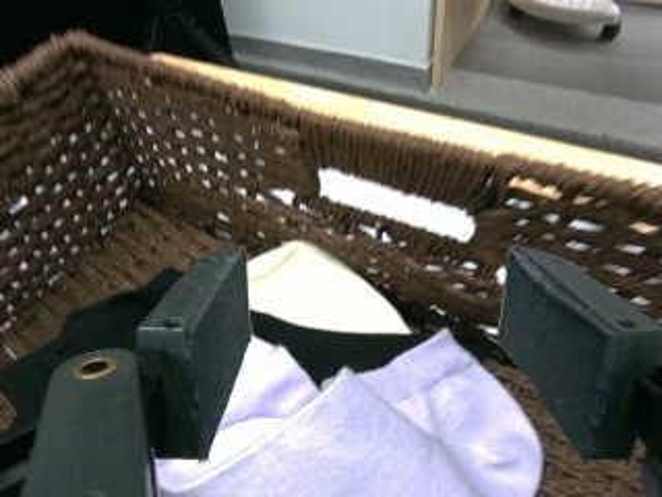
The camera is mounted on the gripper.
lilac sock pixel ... (367, 435)
